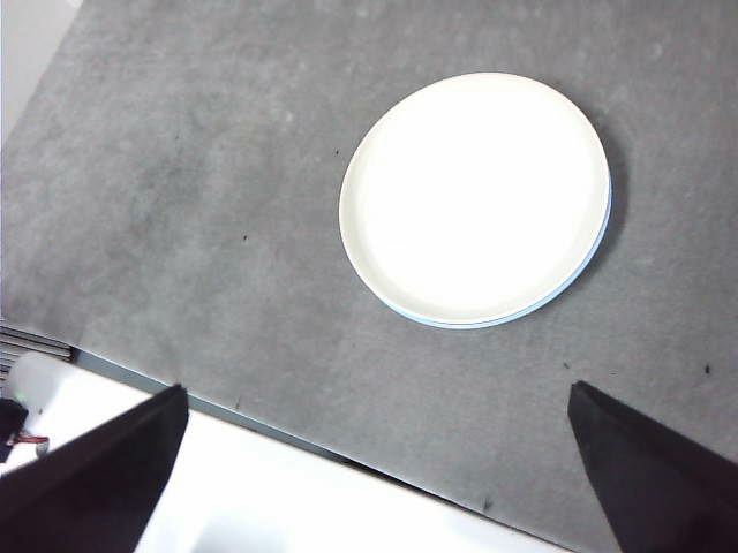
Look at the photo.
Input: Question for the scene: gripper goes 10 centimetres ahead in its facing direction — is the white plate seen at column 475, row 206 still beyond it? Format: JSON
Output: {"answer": true}
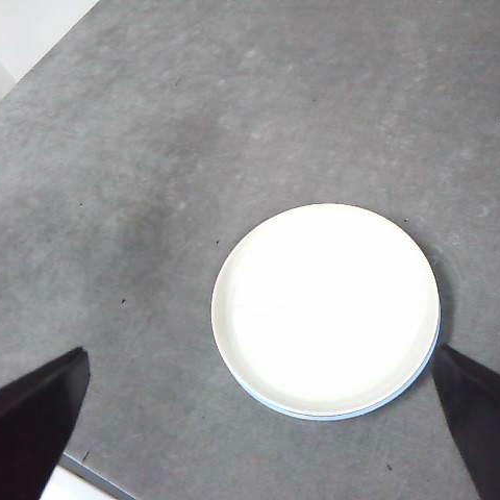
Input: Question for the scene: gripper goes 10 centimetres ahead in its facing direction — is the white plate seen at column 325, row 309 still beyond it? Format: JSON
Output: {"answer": true}
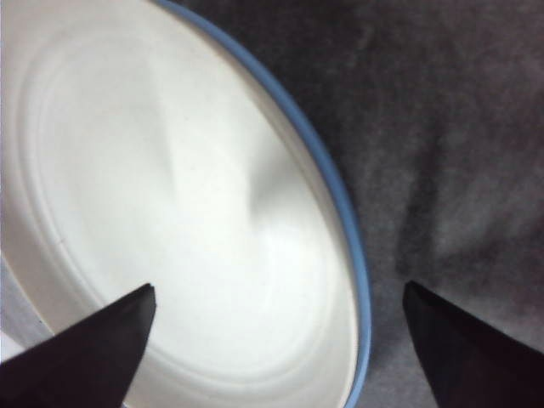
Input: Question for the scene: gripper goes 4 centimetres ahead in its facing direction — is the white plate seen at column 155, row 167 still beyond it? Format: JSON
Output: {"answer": true}
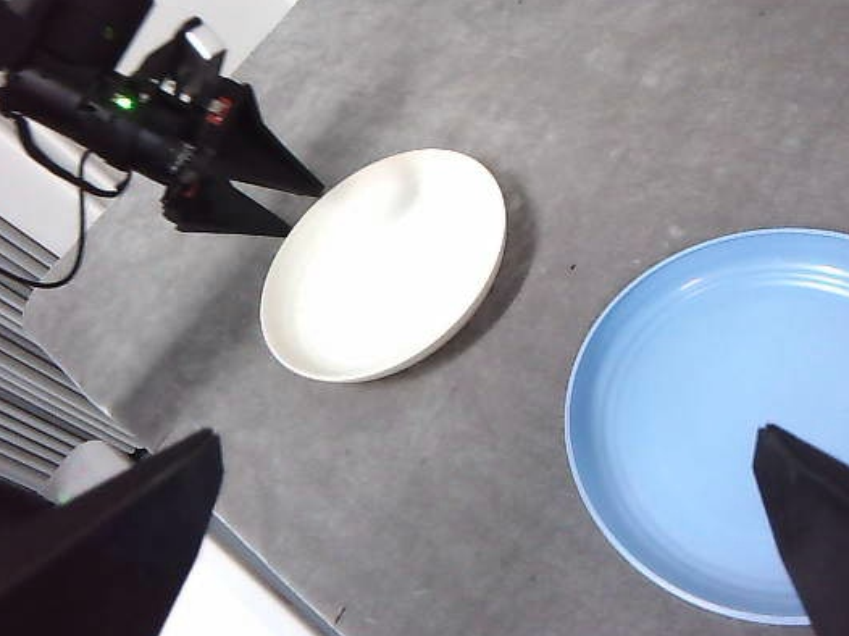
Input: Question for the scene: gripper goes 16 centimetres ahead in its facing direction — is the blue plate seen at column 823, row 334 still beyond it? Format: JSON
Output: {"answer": true}
